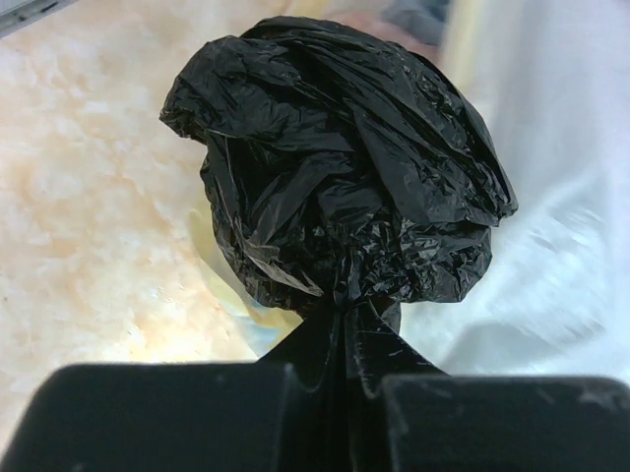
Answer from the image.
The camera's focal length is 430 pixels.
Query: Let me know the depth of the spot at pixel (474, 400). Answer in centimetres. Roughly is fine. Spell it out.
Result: Three centimetres.
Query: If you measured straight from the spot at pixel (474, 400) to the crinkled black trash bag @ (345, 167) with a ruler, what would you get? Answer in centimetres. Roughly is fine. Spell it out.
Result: Ten centimetres.
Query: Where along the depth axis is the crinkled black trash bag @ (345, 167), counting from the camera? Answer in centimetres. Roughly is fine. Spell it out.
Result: Twelve centimetres.
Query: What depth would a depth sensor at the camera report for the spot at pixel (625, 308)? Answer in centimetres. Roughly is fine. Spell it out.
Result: Twenty-four centimetres.
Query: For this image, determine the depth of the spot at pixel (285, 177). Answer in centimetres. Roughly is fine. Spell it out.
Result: Twelve centimetres.
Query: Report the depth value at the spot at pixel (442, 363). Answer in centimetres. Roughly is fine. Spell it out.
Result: Twenty-three centimetres.
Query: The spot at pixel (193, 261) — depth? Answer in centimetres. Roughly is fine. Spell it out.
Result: Thirty-four centimetres.
